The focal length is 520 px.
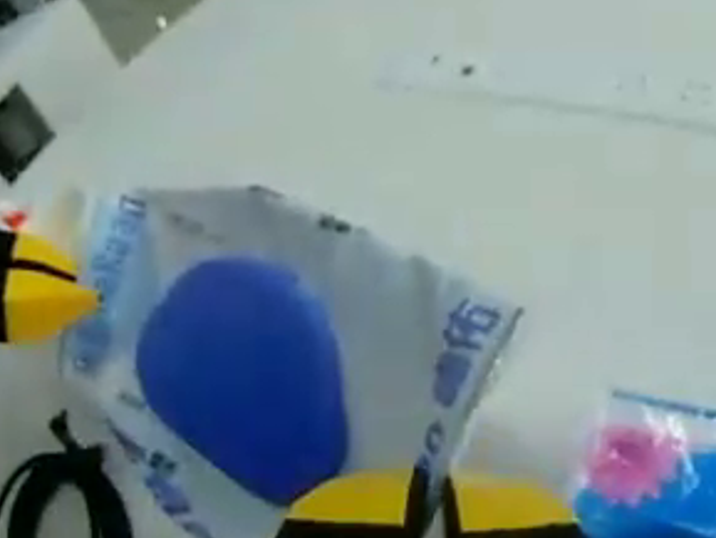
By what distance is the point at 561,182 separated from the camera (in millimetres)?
255

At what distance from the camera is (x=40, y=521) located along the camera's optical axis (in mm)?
241

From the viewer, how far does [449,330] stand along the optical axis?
0.434ft

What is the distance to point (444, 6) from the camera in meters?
0.417

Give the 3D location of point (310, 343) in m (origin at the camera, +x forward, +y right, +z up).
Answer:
(0.159, -0.015, -0.023)

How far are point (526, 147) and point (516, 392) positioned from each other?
146 millimetres

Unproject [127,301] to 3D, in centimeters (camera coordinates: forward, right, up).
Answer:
(22.6, -10.7, -1.6)

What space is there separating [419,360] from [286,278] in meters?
0.058

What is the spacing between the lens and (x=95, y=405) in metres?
0.230

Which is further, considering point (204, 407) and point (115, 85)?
point (115, 85)

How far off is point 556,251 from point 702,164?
0.320 ft

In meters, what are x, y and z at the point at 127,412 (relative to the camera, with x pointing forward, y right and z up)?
(0.218, -0.106, -0.066)

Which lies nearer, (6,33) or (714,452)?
(714,452)

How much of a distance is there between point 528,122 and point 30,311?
28.0 cm

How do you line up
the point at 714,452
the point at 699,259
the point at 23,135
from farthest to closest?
1. the point at 23,135
2. the point at 699,259
3. the point at 714,452

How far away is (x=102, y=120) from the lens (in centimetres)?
53.9

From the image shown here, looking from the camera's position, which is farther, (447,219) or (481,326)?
(447,219)

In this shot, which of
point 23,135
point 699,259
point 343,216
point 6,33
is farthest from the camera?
point 6,33

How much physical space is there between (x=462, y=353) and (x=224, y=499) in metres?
0.120

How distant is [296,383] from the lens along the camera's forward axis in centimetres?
16.0

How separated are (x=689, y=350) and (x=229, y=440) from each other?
0.179 metres

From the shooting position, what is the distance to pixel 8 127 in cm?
166.1

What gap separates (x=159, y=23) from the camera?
307.0 cm
